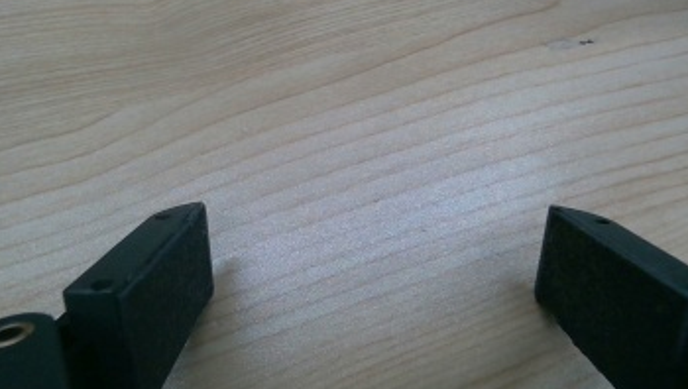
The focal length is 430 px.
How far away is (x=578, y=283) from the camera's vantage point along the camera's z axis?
0.313 feet

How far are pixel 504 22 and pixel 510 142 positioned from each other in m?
0.061

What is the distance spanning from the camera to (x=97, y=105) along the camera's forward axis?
0.150 m

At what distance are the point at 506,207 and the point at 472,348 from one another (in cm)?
5.0

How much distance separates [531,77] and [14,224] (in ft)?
0.635

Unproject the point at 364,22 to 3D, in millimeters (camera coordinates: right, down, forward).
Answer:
(8, -72, 179)

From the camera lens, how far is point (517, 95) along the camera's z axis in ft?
0.561

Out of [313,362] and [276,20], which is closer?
[313,362]

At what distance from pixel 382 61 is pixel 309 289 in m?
0.095

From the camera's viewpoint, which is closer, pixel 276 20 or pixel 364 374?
pixel 364 374

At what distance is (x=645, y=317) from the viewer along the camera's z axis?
3.11 inches

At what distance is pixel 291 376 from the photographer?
4.68 inches

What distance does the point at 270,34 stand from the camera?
0.568ft

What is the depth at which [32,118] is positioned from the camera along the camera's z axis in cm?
14.5

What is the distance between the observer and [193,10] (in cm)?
17.4

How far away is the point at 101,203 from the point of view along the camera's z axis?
135 millimetres

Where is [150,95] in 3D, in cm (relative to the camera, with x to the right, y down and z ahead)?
(-7.1, -3.6, 15.5)

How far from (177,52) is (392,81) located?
8.4 cm

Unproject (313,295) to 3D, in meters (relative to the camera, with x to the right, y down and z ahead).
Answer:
(-0.010, 0.031, 0.132)
